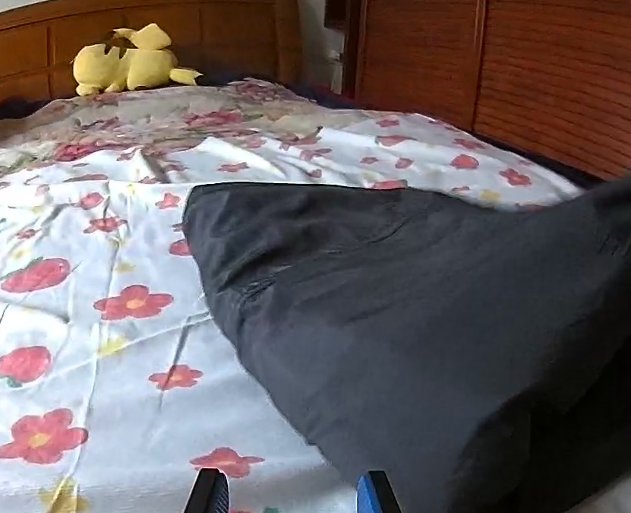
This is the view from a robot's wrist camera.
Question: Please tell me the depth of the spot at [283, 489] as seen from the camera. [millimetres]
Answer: 161 mm

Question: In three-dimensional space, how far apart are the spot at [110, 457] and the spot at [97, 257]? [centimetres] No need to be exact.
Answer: 23 cm

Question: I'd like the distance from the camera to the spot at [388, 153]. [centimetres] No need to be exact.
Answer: 65 cm

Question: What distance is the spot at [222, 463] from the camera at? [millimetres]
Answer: 172 mm

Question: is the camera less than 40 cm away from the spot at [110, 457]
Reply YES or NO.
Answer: YES

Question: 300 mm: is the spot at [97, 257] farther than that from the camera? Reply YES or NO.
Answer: YES

